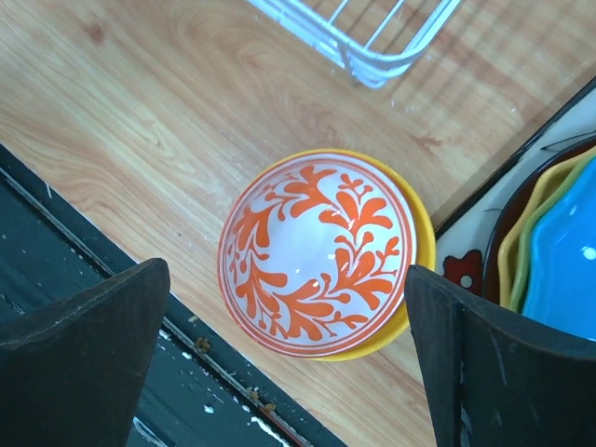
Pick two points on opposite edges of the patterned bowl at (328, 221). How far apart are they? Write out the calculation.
Physical size ~ 11.8 cm
Edge pixels: (282, 353), (367, 157)
Size in pixels = sqrt((367 - 282)**2 + (353 - 157)**2) = 214 px
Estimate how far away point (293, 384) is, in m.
0.289
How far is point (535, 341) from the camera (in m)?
0.074
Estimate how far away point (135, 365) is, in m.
0.121
